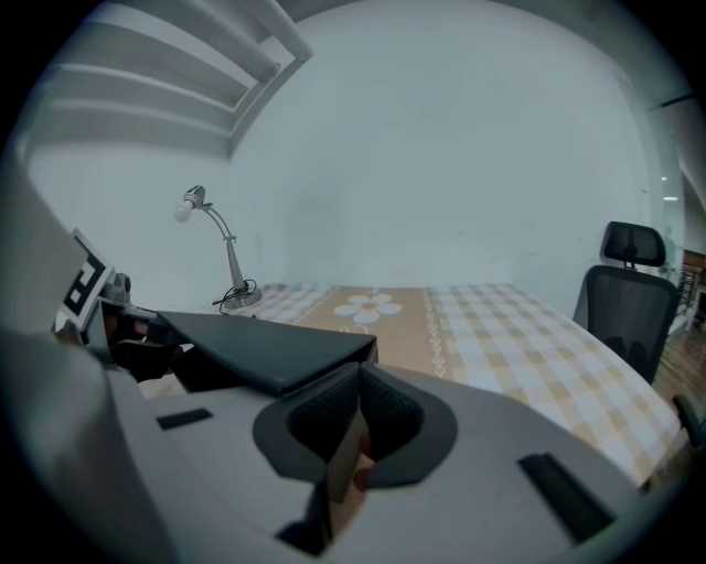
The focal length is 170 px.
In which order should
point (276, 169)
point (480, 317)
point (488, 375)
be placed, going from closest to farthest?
point (488, 375)
point (480, 317)
point (276, 169)

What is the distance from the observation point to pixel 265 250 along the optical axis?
0.705 meters

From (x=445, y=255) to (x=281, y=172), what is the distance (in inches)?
28.23

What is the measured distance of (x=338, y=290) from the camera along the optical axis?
0.603 metres

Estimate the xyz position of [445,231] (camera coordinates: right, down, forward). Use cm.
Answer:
(28.2, -16.0, 49.8)

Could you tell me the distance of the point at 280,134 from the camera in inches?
21.24

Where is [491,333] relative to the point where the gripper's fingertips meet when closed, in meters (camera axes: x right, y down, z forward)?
(0.259, 0.048, 0.153)

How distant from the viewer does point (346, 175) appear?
530 mm

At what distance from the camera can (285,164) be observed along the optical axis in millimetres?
573

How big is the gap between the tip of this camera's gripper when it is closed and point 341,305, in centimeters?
36.5

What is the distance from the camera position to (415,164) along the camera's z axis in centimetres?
46.3

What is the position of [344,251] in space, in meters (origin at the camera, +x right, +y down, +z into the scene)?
(-0.053, -0.107, 0.607)

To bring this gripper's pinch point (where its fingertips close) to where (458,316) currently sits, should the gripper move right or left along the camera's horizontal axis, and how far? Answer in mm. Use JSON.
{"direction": "right", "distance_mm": 230}

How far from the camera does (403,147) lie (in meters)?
0.455

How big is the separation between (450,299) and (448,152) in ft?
1.548

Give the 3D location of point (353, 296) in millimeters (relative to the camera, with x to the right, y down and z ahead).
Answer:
(-17, 53, 528)

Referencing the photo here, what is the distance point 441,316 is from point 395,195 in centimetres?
40.4

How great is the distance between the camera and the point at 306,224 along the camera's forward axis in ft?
2.030

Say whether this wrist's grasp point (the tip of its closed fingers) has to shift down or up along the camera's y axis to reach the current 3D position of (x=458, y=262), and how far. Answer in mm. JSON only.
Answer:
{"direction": "up", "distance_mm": 113}

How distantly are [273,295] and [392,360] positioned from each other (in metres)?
0.537

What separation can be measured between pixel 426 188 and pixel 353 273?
1.278ft

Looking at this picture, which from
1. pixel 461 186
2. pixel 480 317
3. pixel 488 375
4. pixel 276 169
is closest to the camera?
pixel 488 375

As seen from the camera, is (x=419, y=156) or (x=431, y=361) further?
(x=419, y=156)

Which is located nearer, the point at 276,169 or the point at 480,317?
the point at 480,317

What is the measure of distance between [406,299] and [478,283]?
0.938 feet

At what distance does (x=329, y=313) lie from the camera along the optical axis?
0.429 metres

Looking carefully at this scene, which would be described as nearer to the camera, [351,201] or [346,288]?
[351,201]
